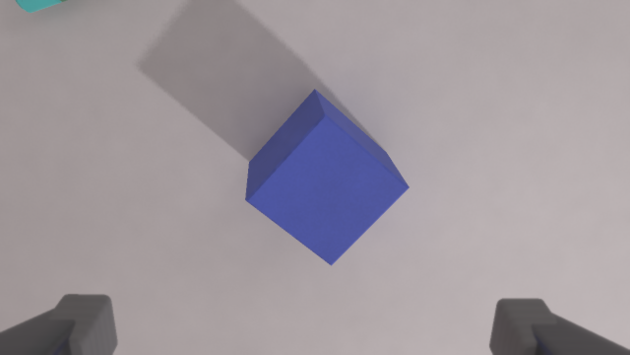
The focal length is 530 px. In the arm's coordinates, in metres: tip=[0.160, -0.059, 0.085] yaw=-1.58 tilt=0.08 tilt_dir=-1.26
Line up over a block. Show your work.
Block: pixel (323, 178)
Where the gripper would land: (292, 207)
Gap right in the picture ≈ 0.009 m
Gap up in the picture ≈ 0.009 m
Picture right, in the arm's axes = (cos(yaw), sin(yaw)) = (cos(-1.58), sin(-1.58)) = (-0.009, -1.000)
Picture up, in the arm's axes = (-sin(yaw), cos(yaw)) = (1.000, -0.009)
Move = gap right × picture right + gap up × picture up = 0.009 × (-0.009, -1.000) + 0.009 × (1.000, -0.009) = (0.009, -0.009) m
Target = tip + move = (0.160, -0.059) + (0.009, -0.009) = (0.169, -0.068) m
Distance to move = √(0.009² + (-0.009)²) = 0.013 m
Lined up before the move (within 0.02 m)? 0.013 < 0.02, so yes
